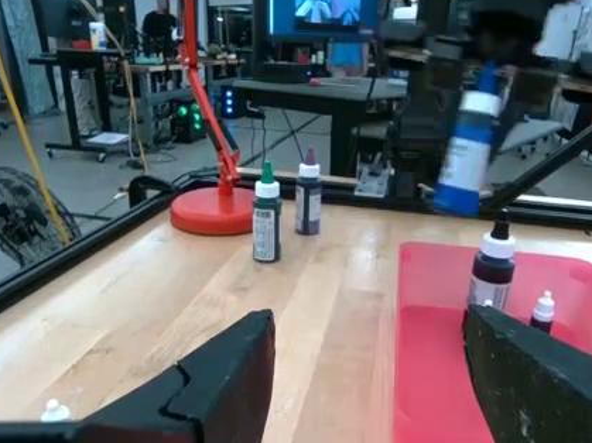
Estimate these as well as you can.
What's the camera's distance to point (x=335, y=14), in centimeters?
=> 129 cm
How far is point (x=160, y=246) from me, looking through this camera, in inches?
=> 23 in
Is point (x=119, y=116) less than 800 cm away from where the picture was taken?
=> yes
